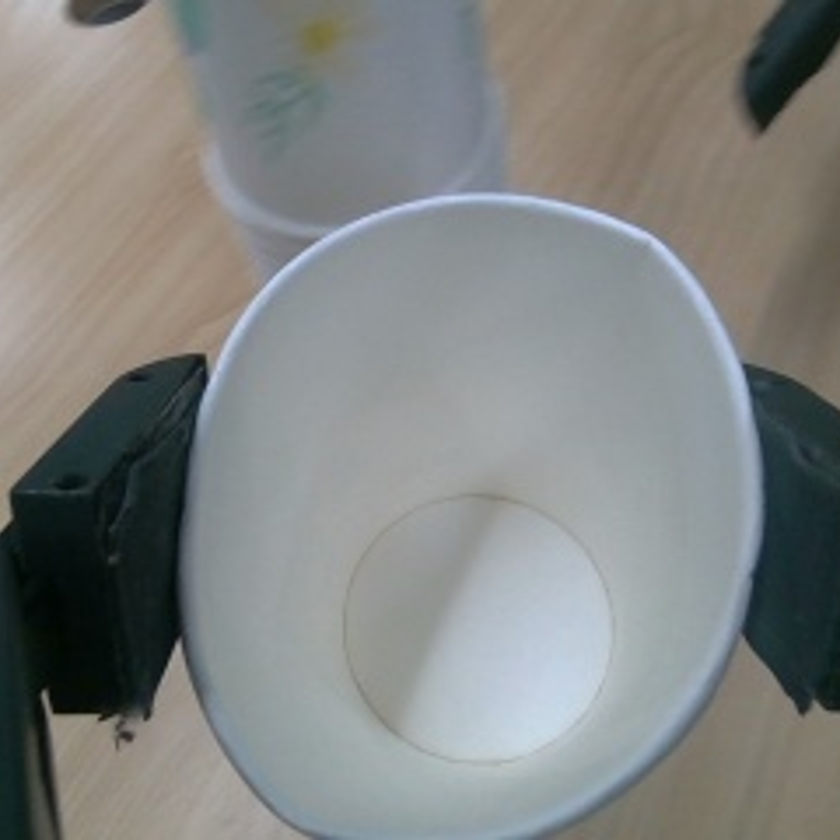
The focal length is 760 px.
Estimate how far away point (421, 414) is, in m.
0.120
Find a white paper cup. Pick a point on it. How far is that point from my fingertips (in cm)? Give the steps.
Where the fingertips would meet: at (467, 470), depth ≈ 11.4 cm
White paper cup: at (477, 488), depth ≈ 13.8 cm
Ahead = object depth - fingertip depth = 13.8 - 11.4 = 2.4 cm
Right of the fingertips ≈ 0.4 cm
Down from the fingertips ≈ 0.5 cm
Straight-line distance = √(ahead² + right² + down²) = √(2.4² + 0.4² + 0.5²) = 2.5 cm
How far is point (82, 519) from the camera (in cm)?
6.9
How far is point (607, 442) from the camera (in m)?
0.109
